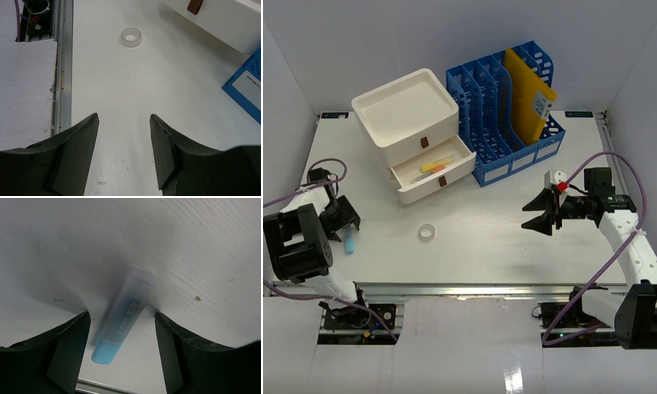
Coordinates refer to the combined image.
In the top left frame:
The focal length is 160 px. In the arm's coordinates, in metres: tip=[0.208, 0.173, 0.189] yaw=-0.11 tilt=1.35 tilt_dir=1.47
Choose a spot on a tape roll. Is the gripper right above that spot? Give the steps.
Tape roll: pixel (131, 36)
Where the gripper would land: (131, 149)
Offset right in the picture ≈ -0.001 m
Offset up in the picture ≈ 0.286 m
Picture right, in the arm's axes = (cos(yaw), sin(yaw)) = (cos(-0.11), sin(-0.11)) = (0.994, -0.110)
Picture up, in the arm's axes = (-sin(yaw), cos(yaw)) = (0.110, 0.994)
Move = offset right × picture right + offset up × picture up = -0.001 × (0.994, -0.110) + 0.286 × (0.110, 0.994) = (0.030, 0.284) m
Goal = tip + move = (0.208, 0.173) + (0.030, 0.284) = (0.238, 0.457) m
Length of the move = √(0.030² + 0.284²) = 0.286 m
Lined up (within 0.02 m)? 0.286 ≥ 0.02, so no
